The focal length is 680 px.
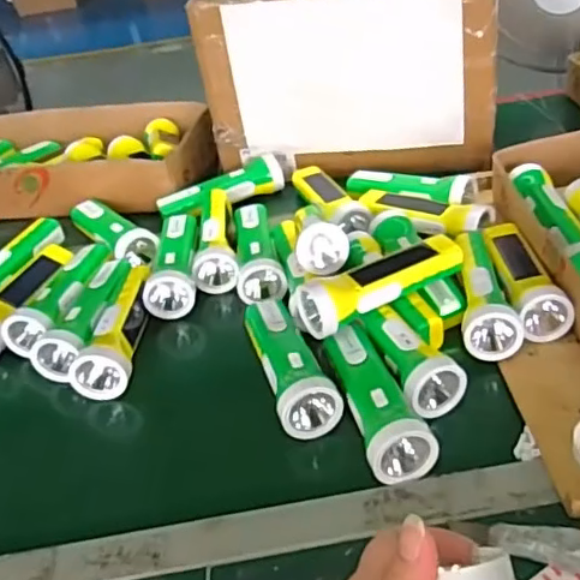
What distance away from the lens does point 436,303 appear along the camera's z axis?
0.665 meters

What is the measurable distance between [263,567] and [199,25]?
2.151 ft

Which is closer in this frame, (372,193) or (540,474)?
(540,474)

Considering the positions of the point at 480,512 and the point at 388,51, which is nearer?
the point at 480,512

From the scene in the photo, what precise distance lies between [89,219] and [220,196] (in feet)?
0.582

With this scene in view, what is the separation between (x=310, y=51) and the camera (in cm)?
88.5

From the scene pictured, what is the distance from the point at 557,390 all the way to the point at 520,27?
93.2 centimetres

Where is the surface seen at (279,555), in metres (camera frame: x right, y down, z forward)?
(-0.006, 0.191, 0.507)

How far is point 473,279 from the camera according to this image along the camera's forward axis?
0.649 metres

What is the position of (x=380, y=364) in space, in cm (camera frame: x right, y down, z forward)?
(8.2, 6.6, 61.3)

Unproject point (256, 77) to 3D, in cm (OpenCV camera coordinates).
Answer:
(-4.4, -28.6, 90.9)

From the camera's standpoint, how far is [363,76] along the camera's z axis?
893 millimetres

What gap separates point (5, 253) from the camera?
2.789 ft

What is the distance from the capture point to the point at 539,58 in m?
1.304

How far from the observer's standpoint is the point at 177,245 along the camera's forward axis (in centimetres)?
83.3

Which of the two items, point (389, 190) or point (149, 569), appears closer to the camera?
point (149, 569)

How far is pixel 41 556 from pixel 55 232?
1.559ft

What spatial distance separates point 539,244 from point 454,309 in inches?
4.61

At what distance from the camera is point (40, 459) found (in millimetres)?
975

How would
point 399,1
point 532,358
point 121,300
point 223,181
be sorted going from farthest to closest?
point 223,181 → point 399,1 → point 121,300 → point 532,358

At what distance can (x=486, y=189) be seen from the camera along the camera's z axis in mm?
856

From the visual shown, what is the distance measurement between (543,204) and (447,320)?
198 millimetres

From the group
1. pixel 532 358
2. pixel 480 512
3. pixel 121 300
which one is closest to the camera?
pixel 480 512
